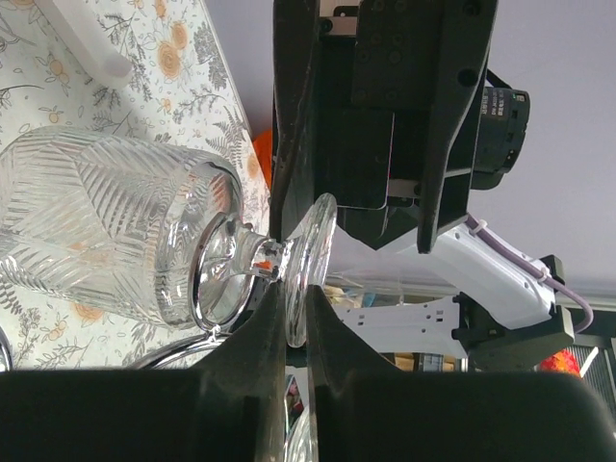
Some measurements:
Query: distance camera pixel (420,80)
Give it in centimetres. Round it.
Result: 20 centimetres
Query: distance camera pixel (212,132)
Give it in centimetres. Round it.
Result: 57 centimetres
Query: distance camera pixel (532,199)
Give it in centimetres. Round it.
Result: 73 centimetres
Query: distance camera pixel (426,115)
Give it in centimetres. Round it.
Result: 20 centimetres
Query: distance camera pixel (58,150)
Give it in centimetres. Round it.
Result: 14 centimetres
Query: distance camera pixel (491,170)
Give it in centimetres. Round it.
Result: 28 centimetres
